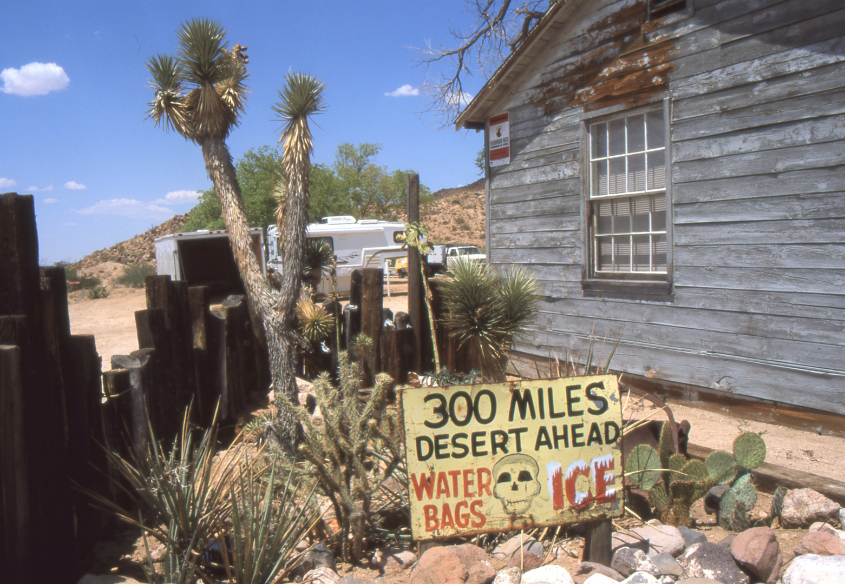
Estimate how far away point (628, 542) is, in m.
3.25
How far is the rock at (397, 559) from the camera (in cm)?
329.5
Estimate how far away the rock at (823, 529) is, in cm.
326.8
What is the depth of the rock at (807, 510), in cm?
339.1
